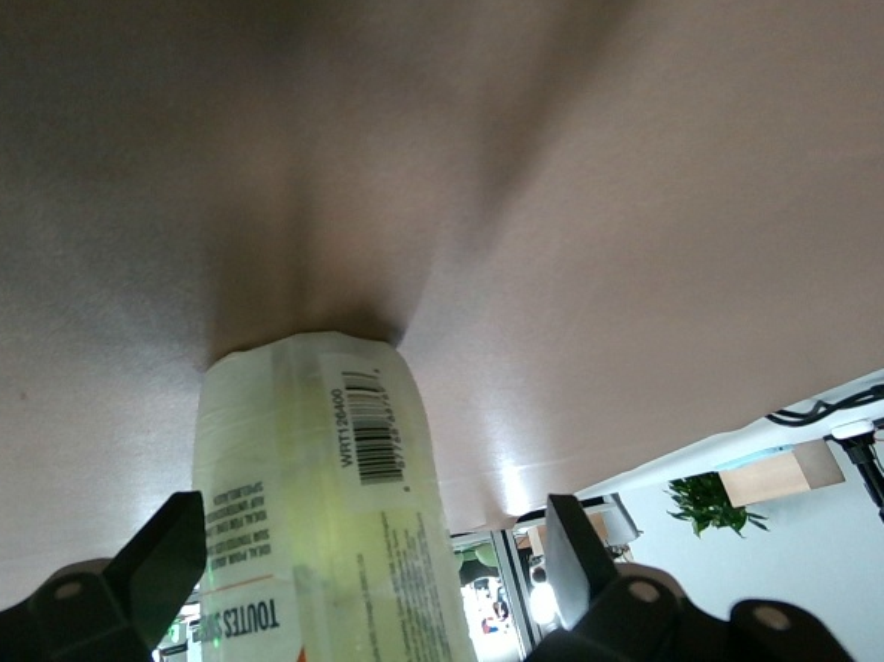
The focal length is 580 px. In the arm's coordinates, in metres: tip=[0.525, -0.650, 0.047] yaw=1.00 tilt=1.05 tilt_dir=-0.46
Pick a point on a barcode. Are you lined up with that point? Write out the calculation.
Barcode: at (373, 427)
Going straight down, the gripper lands at: (342, 350)
Error right in the image ≈ 0.005 m
Error up in the image ≈ 0.021 m (as if seen from straight overhead; perspective puts the point's pixel below the landing spot)
Image right, in the arm's axes = (cos(yaw), sin(yaw)) = (cos(1.00), sin(1.00)) = (0.540, 0.841)
Image up, in the arm's axes = (-sin(yaw), cos(yaw)) = (-0.841, 0.540)
Move = error right × image right + error up × image up = 0.005 × (0.540, 0.841) + 0.021 × (-0.841, 0.540) = (-0.015, 0.016) m
Goal = tip + move = (0.525, -0.650) + (-0.015, 0.016) = (0.510, -0.634) m
Distance to move = √((-0.015)² + 0.016²) = 0.022 m
Lined up (within 0.02 m)? 0.022 ≥ 0.02, so no
